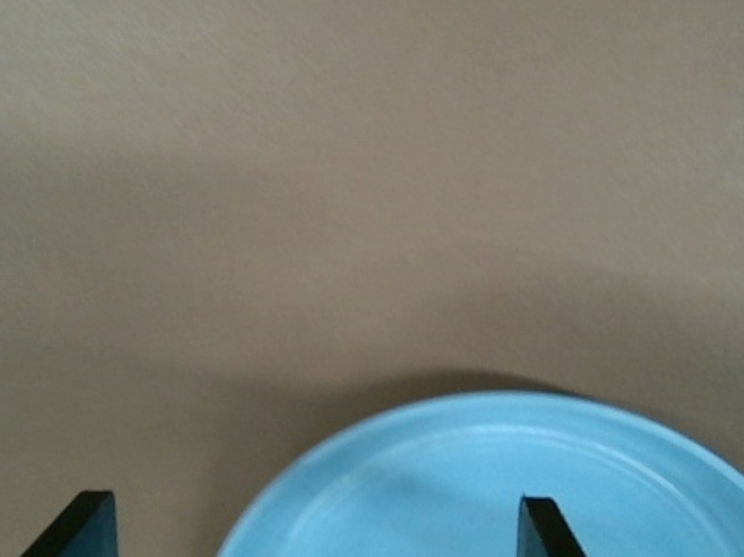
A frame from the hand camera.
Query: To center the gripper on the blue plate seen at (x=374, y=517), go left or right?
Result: The blue plate seen at (x=374, y=517)? right.
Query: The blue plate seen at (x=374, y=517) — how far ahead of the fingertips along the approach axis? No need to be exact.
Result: The blue plate seen at (x=374, y=517): 5 centimetres.
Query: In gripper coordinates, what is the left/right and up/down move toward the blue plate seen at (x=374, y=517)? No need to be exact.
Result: Shift 1 centimetre right and 2 centimetres down.
